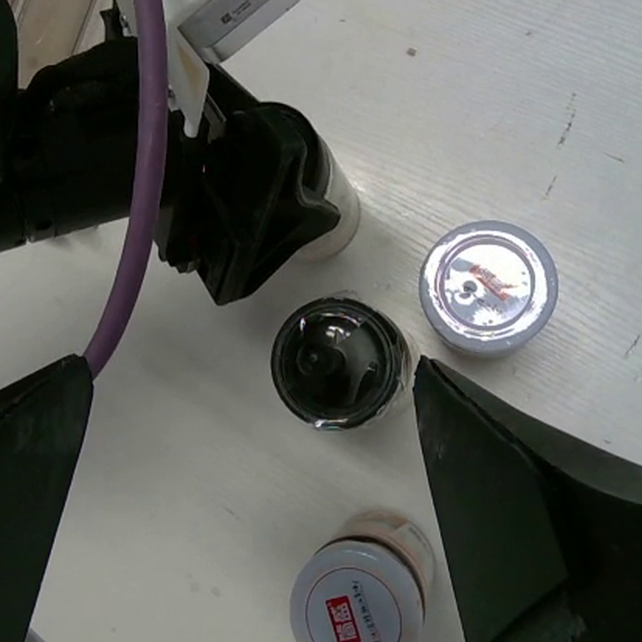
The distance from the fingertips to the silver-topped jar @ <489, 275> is 0.167m.
